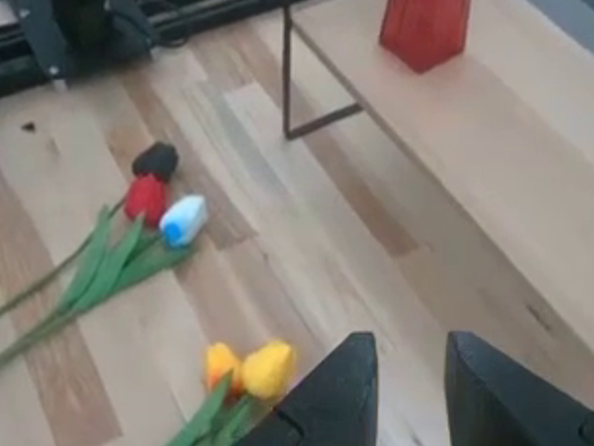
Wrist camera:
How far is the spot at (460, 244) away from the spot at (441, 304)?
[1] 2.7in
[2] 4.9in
1
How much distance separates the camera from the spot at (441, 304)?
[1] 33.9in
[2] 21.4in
2
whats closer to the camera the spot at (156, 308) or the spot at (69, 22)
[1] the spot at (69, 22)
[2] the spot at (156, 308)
2
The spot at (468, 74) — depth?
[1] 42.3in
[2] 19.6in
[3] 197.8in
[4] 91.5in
2
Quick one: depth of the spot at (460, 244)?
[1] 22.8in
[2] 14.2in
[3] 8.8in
1
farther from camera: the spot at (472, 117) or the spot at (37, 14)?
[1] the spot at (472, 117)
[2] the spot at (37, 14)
2
